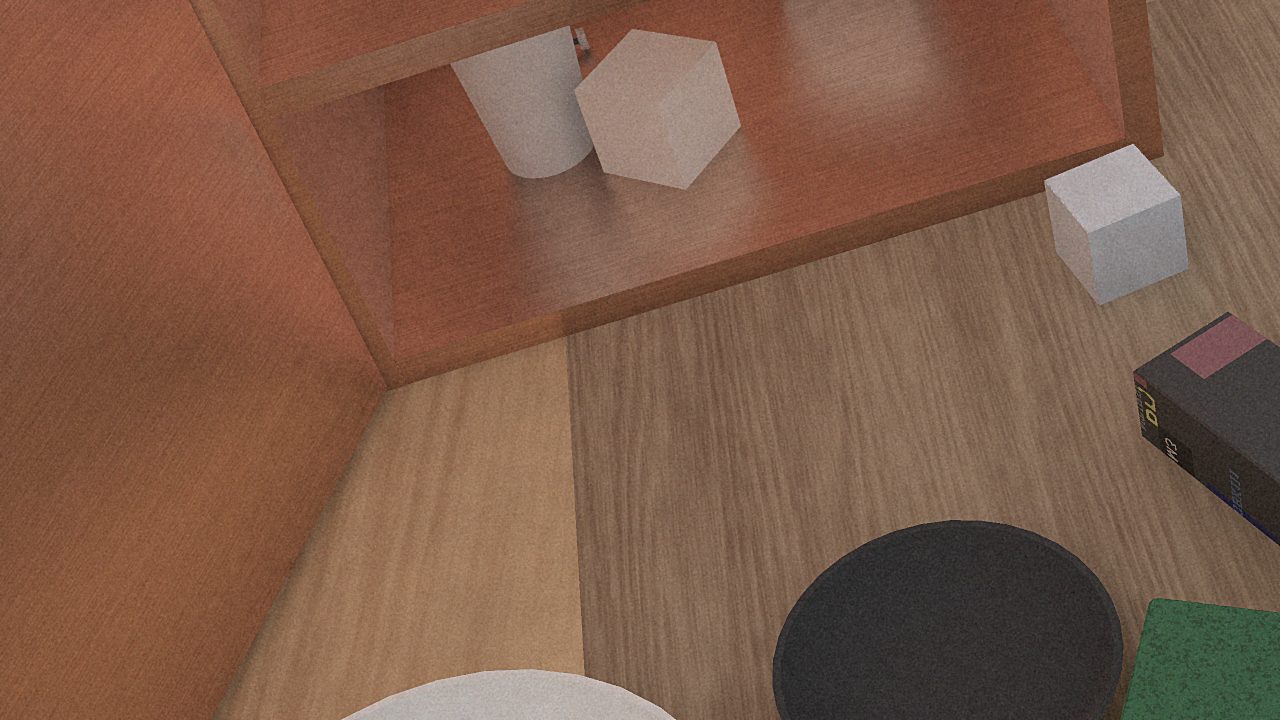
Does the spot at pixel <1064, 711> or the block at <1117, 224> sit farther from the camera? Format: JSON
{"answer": "block at <1117, 224>"}
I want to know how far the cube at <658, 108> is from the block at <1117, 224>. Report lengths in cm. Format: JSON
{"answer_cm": 21.9}
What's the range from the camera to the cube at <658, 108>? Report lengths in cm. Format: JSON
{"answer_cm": 85.6}
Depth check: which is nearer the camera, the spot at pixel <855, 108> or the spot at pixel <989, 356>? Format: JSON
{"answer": "spot at pixel <989, 356>"}
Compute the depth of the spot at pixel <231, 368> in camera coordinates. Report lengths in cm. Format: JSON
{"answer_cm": 75.3}
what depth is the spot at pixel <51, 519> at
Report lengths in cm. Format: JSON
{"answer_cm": 65.8}
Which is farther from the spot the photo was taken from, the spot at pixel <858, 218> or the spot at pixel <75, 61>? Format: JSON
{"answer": "spot at pixel <858, 218>"}
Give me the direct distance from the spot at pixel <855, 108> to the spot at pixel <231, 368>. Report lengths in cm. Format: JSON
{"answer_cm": 32.7}
